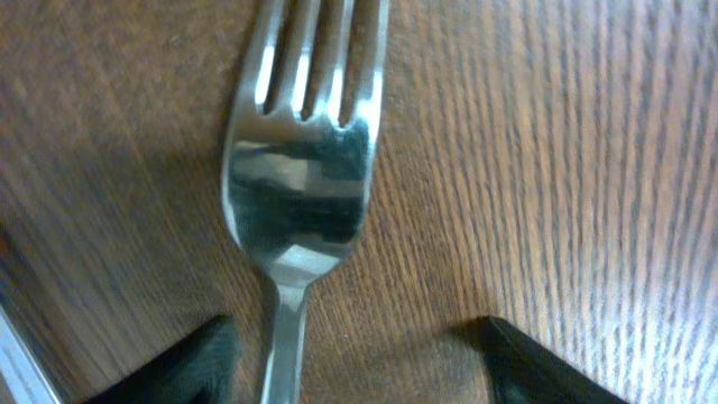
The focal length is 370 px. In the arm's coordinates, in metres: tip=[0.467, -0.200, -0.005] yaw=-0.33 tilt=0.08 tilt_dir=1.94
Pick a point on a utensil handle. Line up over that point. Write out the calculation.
Utensil handle: pixel (277, 360)
Where the gripper would land: (355, 326)
Gap right in the picture ≈ -0.022 m
Gap up in the picture ≈ -0.011 m
Picture right, in the arm's axes = (cos(yaw), sin(yaw)) = (cos(-0.33), sin(-0.33)) = (0.946, -0.324)
Picture up, in the arm's axes = (-sin(yaw), cos(yaw)) = (0.324, 0.946)
Move = gap right · picture right + gap up · picture up = -0.022 · (0.946, -0.324) + (-0.011) · (0.324, 0.946) = (-0.024, -0.003) m
Goal = tip + move = (0.467, -0.200) + (-0.024, -0.003) = (0.443, -0.203) m
Distance to move = √((-0.024)² + (-0.003)²) = 0.024 m
Lined up to begin with (within 0.02 m)? 0.024 ≥ 0.02, so no
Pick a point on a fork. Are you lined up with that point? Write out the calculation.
Fork: pixel (297, 161)
Where the gripper would land: (355, 326)
Gap right in the picture ≈ -0.012 m
Gap up in the picture ≈ 0.048 m
Picture right, in the arm's axes = (cos(yaw), sin(yaw)) = (cos(-0.33), sin(-0.33)) = (0.946, -0.324)
Picture up, in the arm's axes = (-sin(yaw), cos(yaw)) = (0.324, 0.946)
Move = gap right · picture right + gap up · picture up = -0.012 · (0.946, -0.324) + 0.048 · (0.324, 0.946) = (0.004, 0.049) m
Goal = tip + move = (0.467, -0.200) + (0.004, 0.049) = (0.471, -0.151) m
Distance to move = √(0.004² + 0.049²) = 0.049 m
Lined up (within 0.02 m)? 0.049 ≥ 0.02, so no
